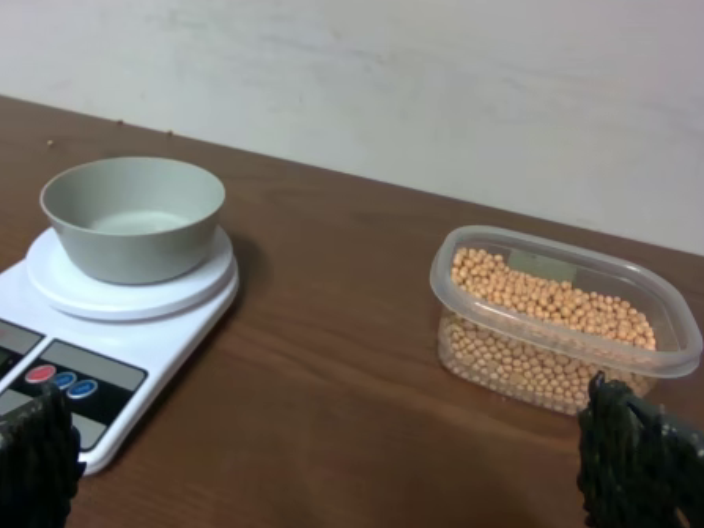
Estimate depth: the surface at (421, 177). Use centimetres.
61.9 centimeters
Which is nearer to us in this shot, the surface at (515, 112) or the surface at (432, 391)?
the surface at (432, 391)
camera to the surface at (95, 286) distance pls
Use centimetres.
31.6 centimeters
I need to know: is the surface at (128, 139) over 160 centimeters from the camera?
no
